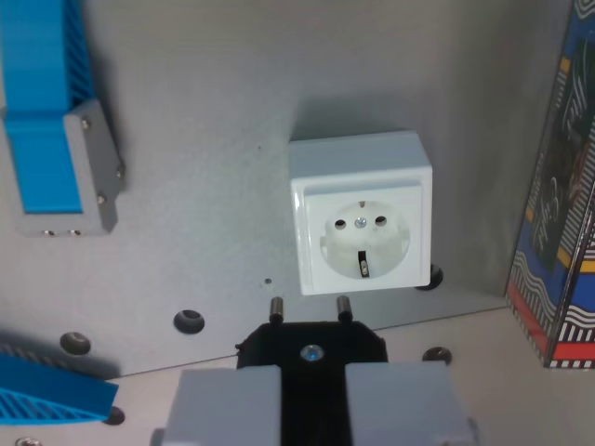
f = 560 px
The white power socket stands 5.3cm high.
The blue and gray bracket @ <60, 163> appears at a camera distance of 24.2cm.
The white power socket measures 5.9cm across.
